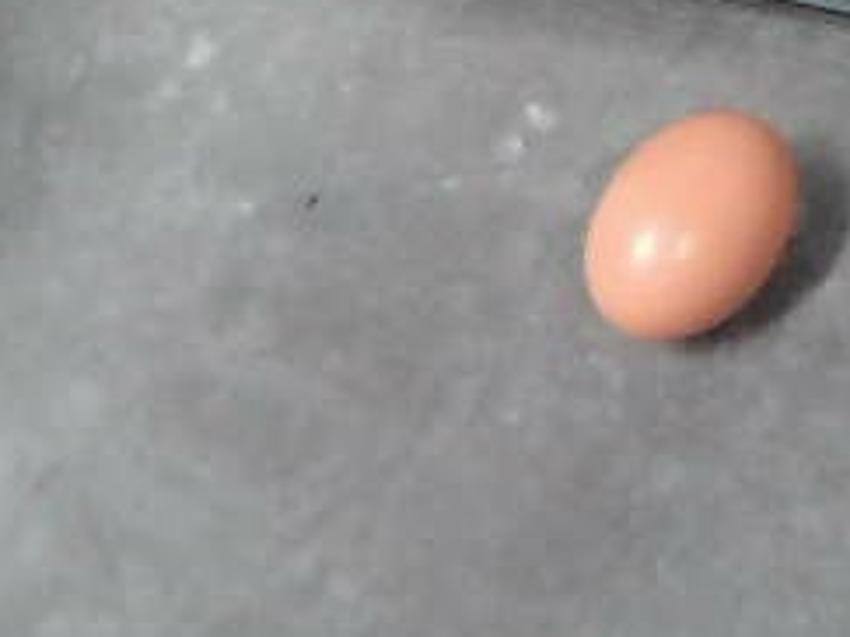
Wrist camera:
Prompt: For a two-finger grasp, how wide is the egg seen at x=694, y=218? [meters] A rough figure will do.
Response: ~0.04 m

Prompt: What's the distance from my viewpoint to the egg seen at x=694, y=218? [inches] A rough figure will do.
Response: ~14 in

